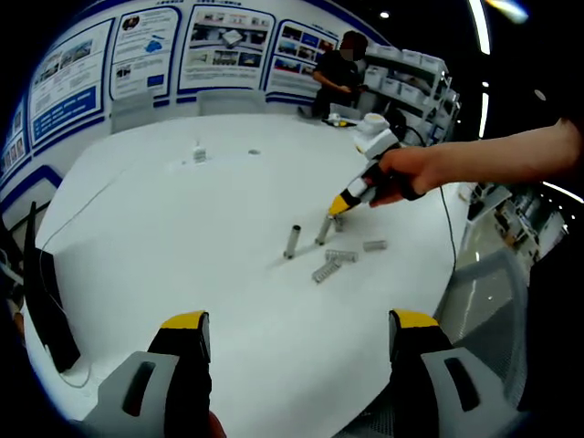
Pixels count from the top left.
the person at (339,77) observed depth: 126 cm
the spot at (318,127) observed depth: 101 cm
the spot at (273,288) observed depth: 24 cm
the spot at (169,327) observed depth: 7 cm
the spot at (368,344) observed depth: 20 cm
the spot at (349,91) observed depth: 134 cm
